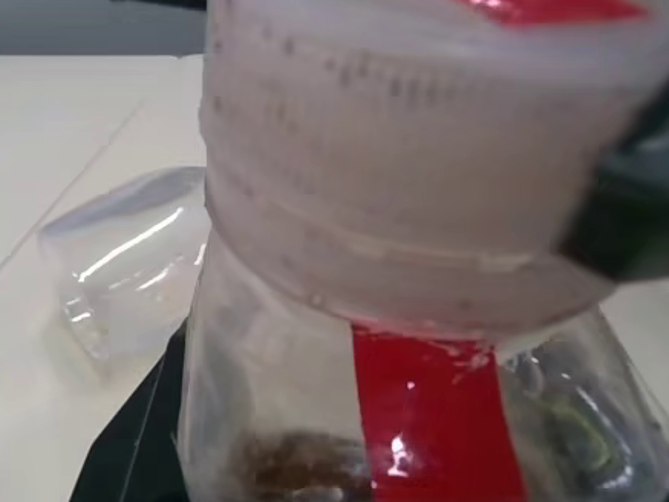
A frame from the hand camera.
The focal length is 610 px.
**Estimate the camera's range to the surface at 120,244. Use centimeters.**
24.0 centimeters.

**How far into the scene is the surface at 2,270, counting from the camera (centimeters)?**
30.5 centimeters.

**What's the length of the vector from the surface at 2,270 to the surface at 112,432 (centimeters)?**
28.4 centimeters.

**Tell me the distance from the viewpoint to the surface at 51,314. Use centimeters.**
27.6 centimeters.

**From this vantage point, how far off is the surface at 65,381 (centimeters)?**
24.3 centimeters.

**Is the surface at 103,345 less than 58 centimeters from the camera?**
Yes.

